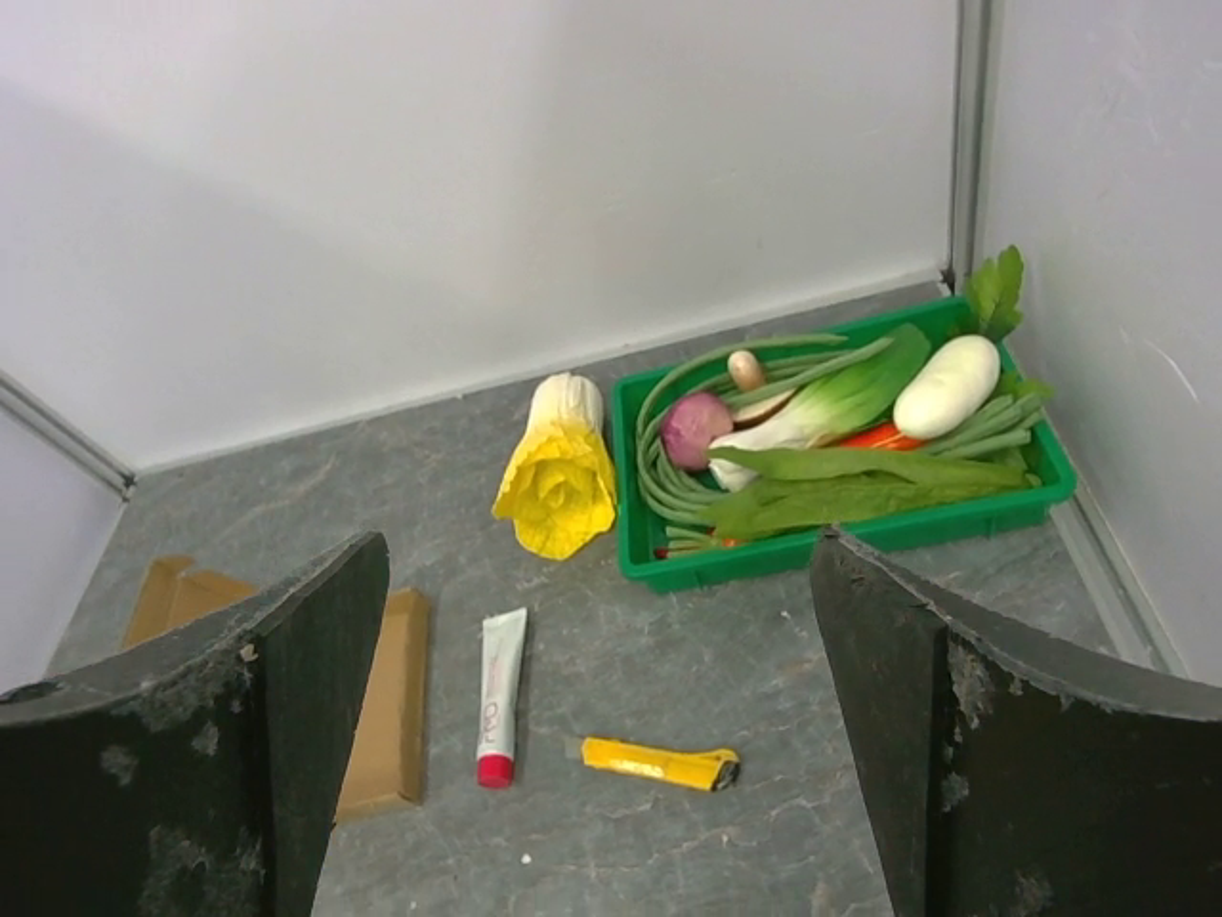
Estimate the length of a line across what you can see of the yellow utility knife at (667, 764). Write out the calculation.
True size ≈ 13.9 cm
Edge pixels: (572, 756), (737, 771)
Size in pixels = √((737 − 572)² + (771 − 756)²) = 166 px
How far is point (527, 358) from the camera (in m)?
0.957
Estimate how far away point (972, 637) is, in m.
0.091
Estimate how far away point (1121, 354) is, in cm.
54.6
